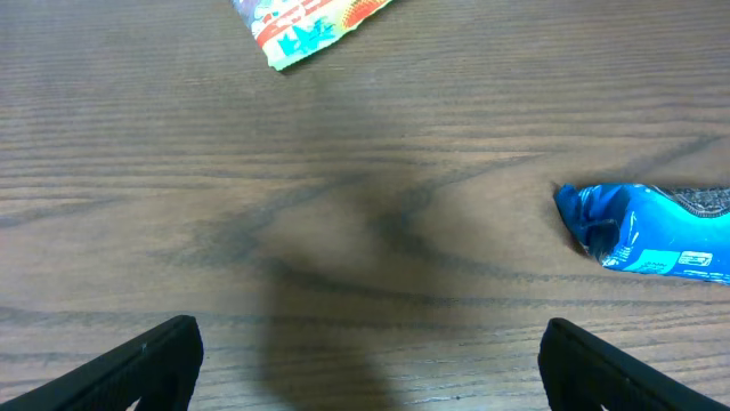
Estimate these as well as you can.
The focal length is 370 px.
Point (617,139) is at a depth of 0.225m.
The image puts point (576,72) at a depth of 0.242m.
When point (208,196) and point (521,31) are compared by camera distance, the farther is point (521,31).
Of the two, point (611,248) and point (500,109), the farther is point (500,109).
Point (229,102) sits 0.237m from the camera.
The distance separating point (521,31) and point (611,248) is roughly 0.164m.
